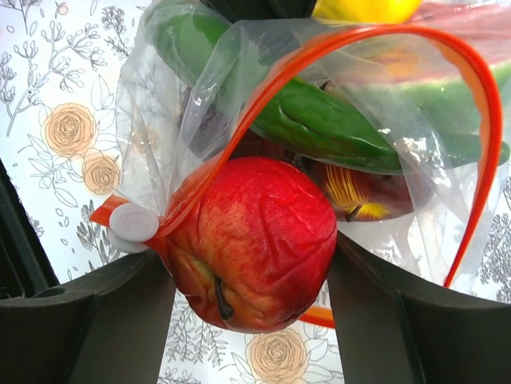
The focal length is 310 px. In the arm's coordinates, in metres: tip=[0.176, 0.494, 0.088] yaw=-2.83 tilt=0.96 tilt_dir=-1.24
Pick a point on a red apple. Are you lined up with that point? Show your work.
Red apple: pixel (255, 232)
Spot straight below the gripper: (252, 235)
Gap right in the picture ≈ 0.003 m
Gap up in the picture ≈ 0.003 m
Picture right, in the arm's axes = (cos(yaw), sin(yaw)) = (cos(-2.83), sin(-2.83)) = (-0.952, -0.307)
Picture up, in the arm's axes = (-sin(yaw), cos(yaw)) = (0.307, -0.952)
Move = gap right × picture right + gap up × picture up = 0.003 × (-0.952, -0.307) + 0.003 × (0.307, -0.952) = (-0.002, -0.004) m
Goal = tip + move = (0.176, 0.494) + (-0.002, -0.004) = (0.174, 0.490) m
Length of the move = √((-0.002)² + (-0.004)²) = 0.004 m
Lined up (within 0.02 m)? 0.004 < 0.02, so yes
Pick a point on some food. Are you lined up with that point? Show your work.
Food: pixel (363, 200)
Spot straight below the gripper: (252, 235)
Gap right in the picture ≈ 0.054 m
Gap up in the picture ≈ 0.017 m
Picture right, in the arm's axes = (cos(yaw), sin(yaw)) = (cos(-2.83), sin(-2.83)) = (-0.952, -0.307)
Picture up, in the arm's axes = (-sin(yaw), cos(yaw)) = (0.307, -0.952)
Move = gap right × picture right + gap up × picture up = 0.054 × (-0.952, -0.307) + 0.017 × (0.307, -0.952) = (-0.046, -0.033) m
Goal = tip + move = (0.176, 0.494) + (-0.046, -0.033) = (0.130, 0.461) m
Length of the move = √((-0.046)² + (-0.033)²) = 0.057 m
Lined up (within 0.02 m)? 0.057 ≥ 0.02, so no
